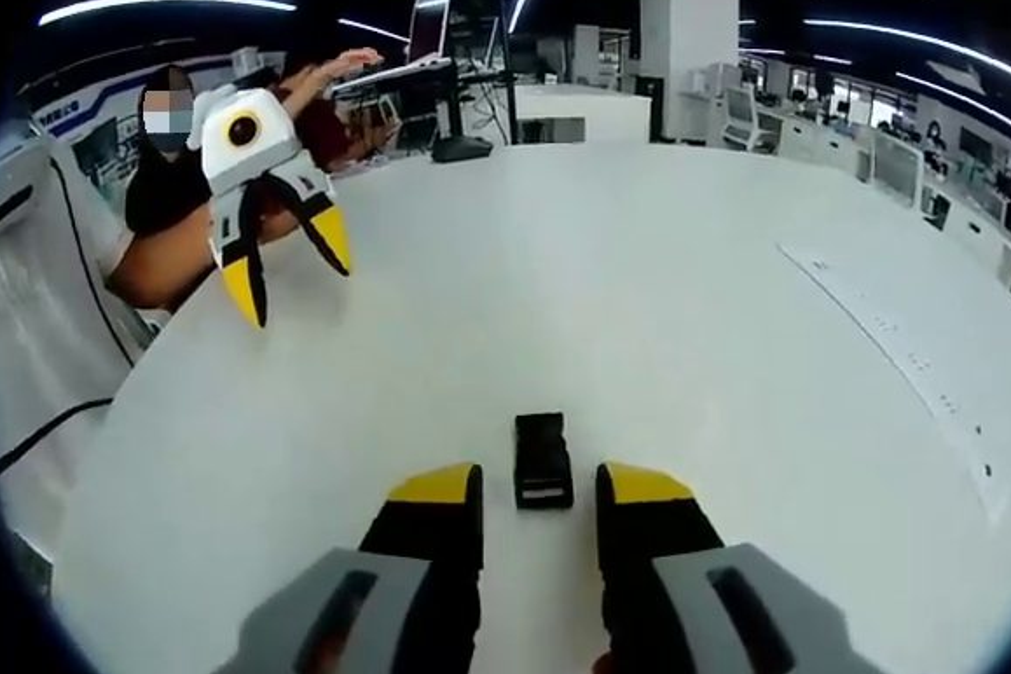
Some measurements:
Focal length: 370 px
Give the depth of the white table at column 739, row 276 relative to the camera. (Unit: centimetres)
24.8
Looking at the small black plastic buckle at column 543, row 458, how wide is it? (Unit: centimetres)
2.0
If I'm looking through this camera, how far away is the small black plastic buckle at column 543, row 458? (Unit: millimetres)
128
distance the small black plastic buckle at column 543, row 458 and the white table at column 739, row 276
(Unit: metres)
0.204
